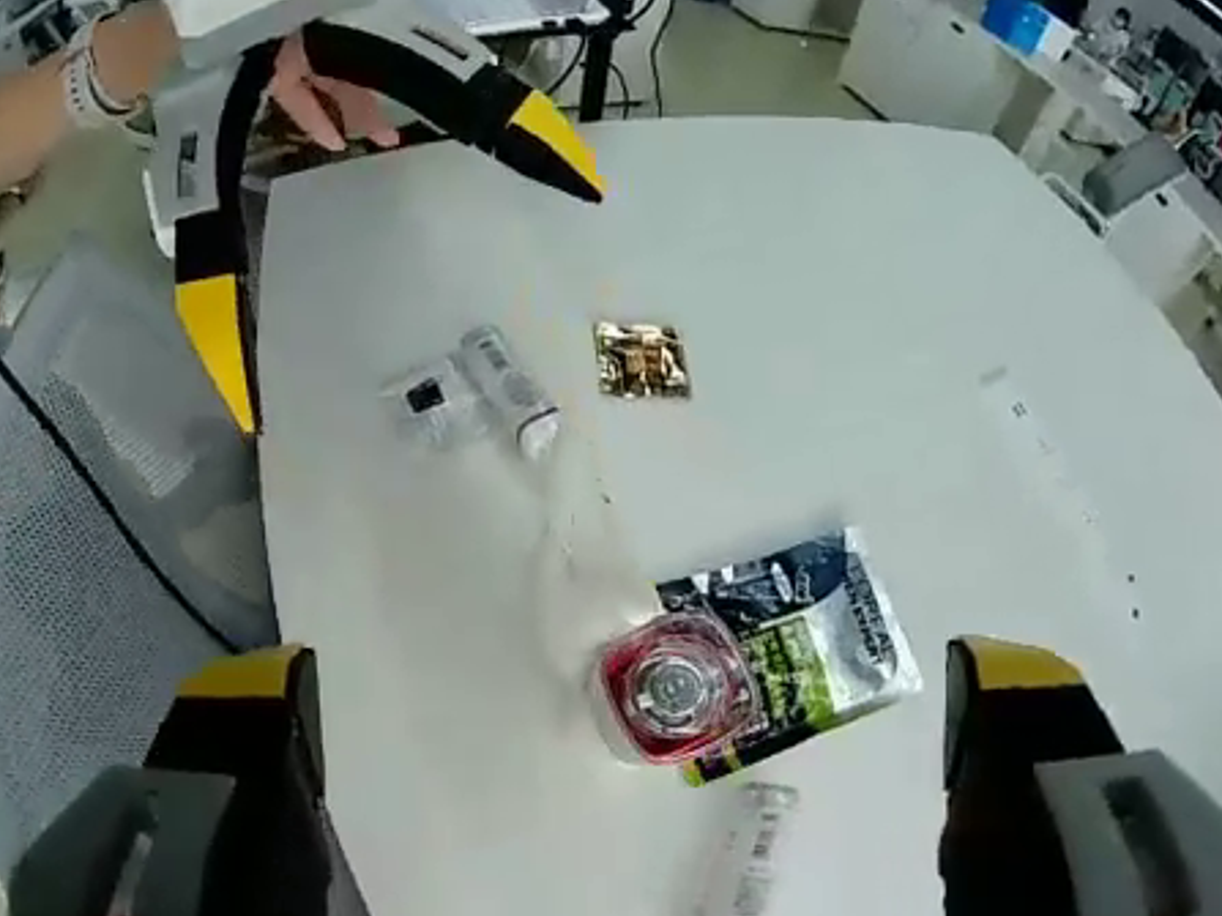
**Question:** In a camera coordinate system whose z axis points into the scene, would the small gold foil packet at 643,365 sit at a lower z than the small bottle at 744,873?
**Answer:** No.

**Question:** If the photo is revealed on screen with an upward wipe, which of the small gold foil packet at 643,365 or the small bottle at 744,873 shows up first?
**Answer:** The small bottle.

